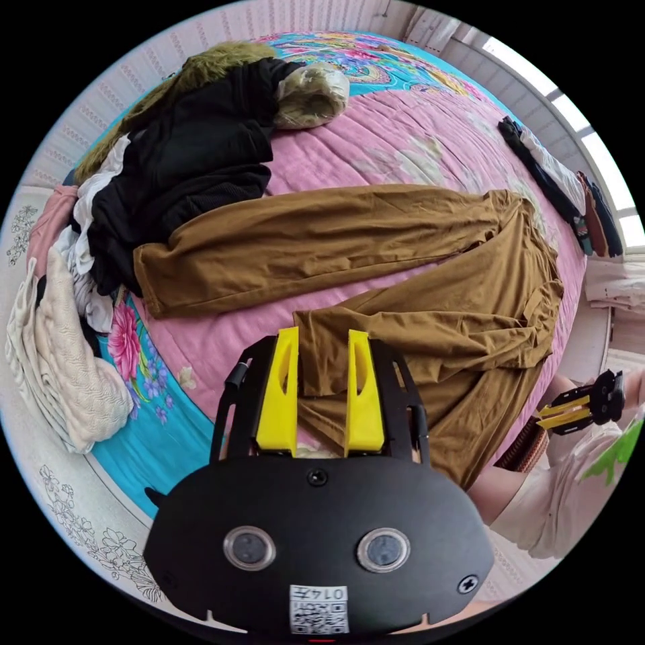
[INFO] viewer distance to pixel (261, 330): 20.9 centimetres.
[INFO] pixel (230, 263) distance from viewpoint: 17.7 centimetres.
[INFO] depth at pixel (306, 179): 20.2 centimetres.
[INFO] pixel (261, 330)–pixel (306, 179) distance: 20.3 centimetres.
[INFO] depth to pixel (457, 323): 21.3 centimetres.
